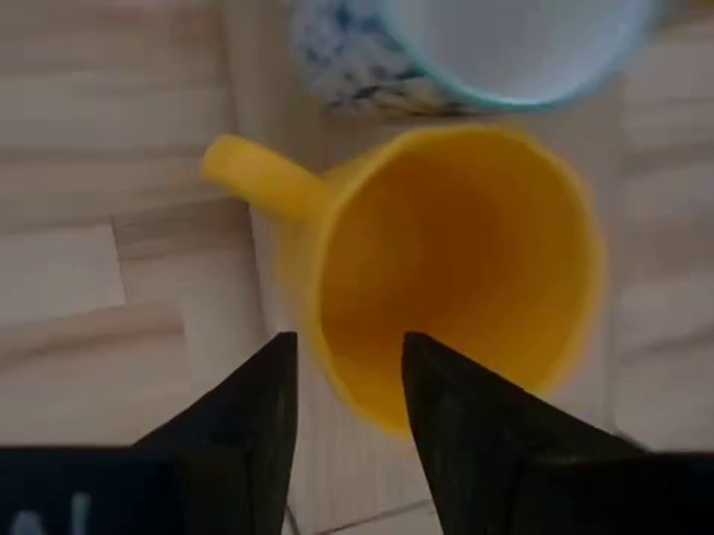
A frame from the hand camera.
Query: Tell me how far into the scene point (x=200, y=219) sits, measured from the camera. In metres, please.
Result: 0.238 metres
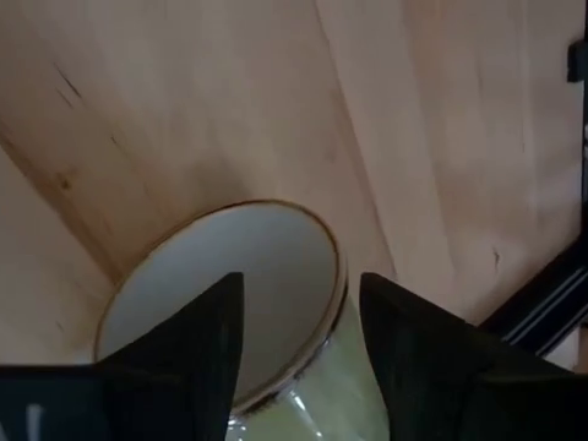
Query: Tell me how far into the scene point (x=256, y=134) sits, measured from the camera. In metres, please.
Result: 0.181 metres
